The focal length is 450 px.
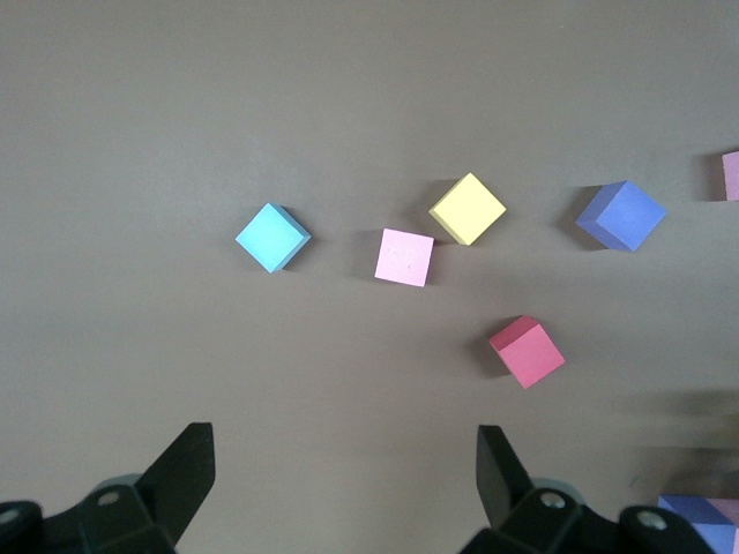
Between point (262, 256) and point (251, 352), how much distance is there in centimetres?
15.3

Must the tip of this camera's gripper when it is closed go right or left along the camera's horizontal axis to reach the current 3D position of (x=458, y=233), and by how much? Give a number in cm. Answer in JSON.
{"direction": "right", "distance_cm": 11.1}

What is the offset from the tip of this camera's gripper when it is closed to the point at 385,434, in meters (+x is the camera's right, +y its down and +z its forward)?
(0.027, 0.152, 0.462)

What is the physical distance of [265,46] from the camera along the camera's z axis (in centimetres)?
56.8

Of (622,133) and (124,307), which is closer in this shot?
(622,133)

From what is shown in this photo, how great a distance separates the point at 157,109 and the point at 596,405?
2.329ft

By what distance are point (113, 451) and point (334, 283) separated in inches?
15.95

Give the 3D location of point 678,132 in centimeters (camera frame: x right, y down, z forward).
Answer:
(39.0, -19.1, 56.6)

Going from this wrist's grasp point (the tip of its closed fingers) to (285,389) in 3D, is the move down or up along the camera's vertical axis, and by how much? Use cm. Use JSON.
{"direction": "down", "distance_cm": 8.7}

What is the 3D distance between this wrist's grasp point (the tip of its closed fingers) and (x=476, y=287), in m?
0.460

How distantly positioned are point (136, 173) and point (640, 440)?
77.6 cm

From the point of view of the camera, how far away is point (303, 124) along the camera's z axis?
0.578m

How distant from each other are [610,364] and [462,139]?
362mm

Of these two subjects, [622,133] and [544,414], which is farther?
[544,414]

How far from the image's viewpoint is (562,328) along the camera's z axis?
60.0cm

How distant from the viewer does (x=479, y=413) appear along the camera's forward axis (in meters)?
0.618

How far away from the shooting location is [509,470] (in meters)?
0.119

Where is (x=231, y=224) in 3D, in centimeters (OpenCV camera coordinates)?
(-18.9, -7.7, 59.6)

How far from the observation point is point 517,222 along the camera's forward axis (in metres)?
0.585

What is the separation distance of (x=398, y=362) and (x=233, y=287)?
0.247 meters

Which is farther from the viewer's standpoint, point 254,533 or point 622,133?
point 254,533

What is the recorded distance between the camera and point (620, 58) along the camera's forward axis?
55.8cm

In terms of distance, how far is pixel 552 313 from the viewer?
59.8 cm

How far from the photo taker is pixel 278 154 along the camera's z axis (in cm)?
58.3

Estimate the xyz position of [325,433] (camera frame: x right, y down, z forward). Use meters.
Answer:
(-0.068, 0.213, 0.628)
